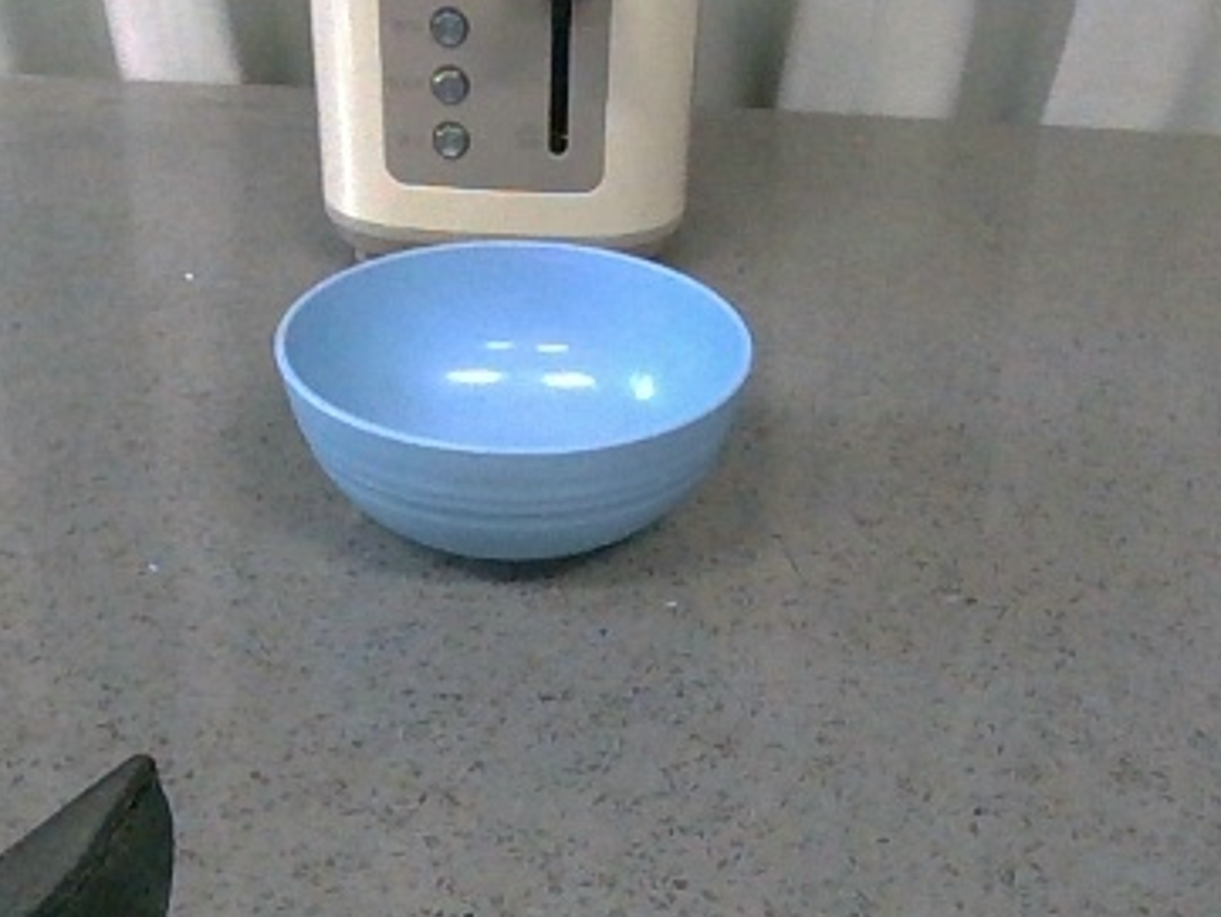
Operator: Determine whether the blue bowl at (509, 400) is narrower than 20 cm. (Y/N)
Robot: Y
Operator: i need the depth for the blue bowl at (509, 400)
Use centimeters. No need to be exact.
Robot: 44
